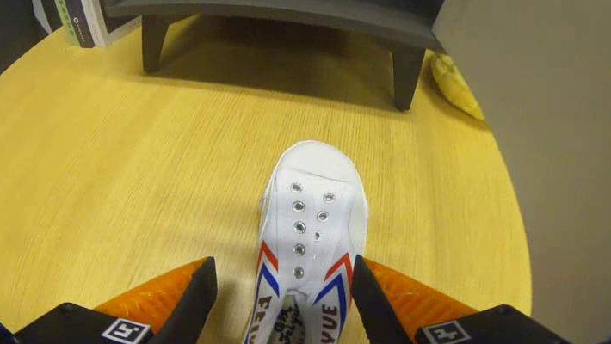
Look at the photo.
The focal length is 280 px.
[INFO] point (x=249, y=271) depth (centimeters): 20.0
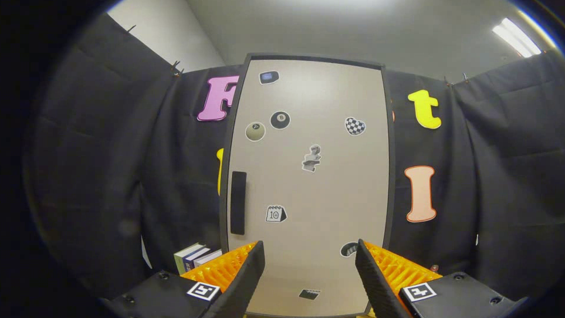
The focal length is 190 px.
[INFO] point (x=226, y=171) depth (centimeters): 40.9
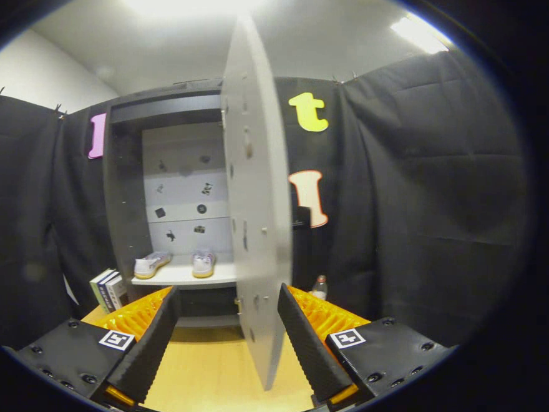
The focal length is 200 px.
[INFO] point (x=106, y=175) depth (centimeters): 44.7
